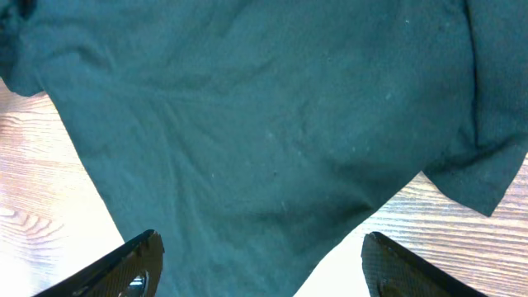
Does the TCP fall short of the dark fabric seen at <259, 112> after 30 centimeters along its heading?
No
